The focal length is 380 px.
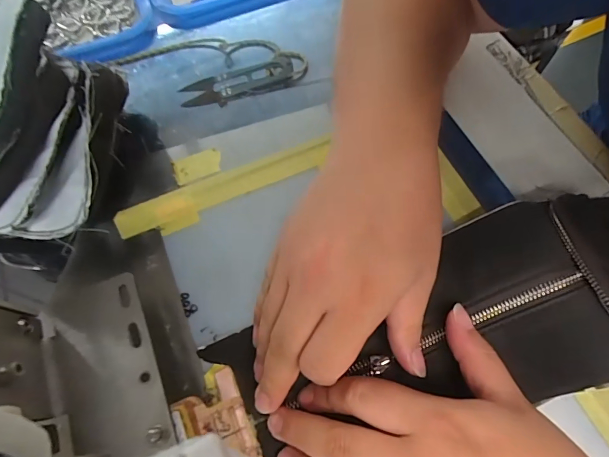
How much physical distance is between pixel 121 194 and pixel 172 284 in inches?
3.43

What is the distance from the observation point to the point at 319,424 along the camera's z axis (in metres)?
0.200

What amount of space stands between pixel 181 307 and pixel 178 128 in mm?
158

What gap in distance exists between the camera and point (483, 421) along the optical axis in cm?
18.3

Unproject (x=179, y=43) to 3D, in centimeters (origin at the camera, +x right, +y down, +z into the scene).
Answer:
(-12.2, -18.1, 36.8)

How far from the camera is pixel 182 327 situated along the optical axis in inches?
10.11

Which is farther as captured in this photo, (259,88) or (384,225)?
(259,88)

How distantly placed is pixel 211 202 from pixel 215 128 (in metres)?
0.074

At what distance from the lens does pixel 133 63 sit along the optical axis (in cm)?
36.1

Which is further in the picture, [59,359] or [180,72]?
[180,72]

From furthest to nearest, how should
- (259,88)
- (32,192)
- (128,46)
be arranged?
(128,46) → (259,88) → (32,192)

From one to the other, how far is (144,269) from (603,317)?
0.296 metres

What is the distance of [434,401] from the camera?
0.635 ft

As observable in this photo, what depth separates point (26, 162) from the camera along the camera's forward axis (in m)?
0.224

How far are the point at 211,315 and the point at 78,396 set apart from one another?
3.39 inches

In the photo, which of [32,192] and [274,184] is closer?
[32,192]

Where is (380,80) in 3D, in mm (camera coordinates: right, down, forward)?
(49, -95, 243)

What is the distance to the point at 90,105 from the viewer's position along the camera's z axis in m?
0.233

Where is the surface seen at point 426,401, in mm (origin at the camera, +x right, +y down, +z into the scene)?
(62, 88, 193)

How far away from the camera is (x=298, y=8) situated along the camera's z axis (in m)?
0.383

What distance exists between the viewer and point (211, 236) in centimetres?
27.9

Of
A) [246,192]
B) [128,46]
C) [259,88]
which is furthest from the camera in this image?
[128,46]

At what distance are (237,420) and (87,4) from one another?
0.455 metres
